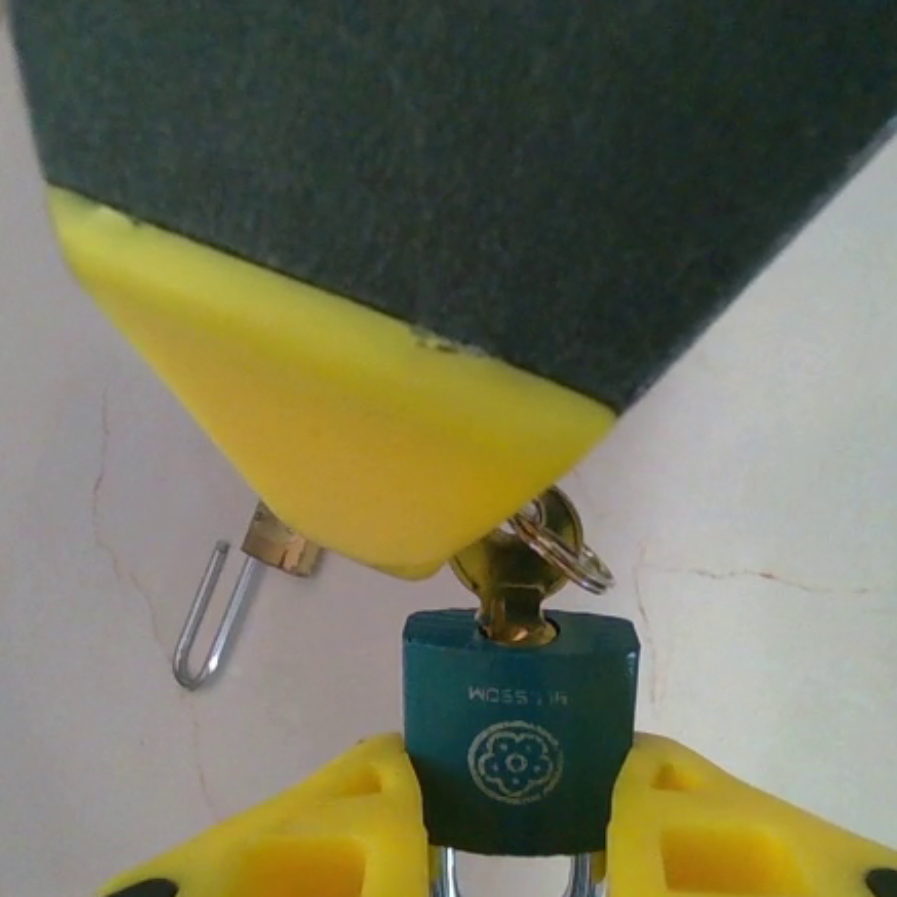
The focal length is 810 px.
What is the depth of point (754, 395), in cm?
22.0
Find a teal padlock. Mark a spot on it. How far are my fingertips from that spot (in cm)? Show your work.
Where the fingertips would meet: pixel (521, 792), depth ≈ 9.4 cm
Teal padlock: pixel (518, 729), depth ≈ 8.0 cm
Ahead = object depth - fingertip depth = 8.0 - 9.4 = -1.4 cm
Right of the fingertips ≈ -0.1 cm
Down from the fingertips ≈ -1.1 cm
Straight-line distance = sqrt(ahead^2 + right^2 + down^2) = sqrt((-1.4)^2 + (-0.1)^2 + (-1.1)^2) = 1.8 cm
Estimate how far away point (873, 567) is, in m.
0.196
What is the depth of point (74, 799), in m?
0.303
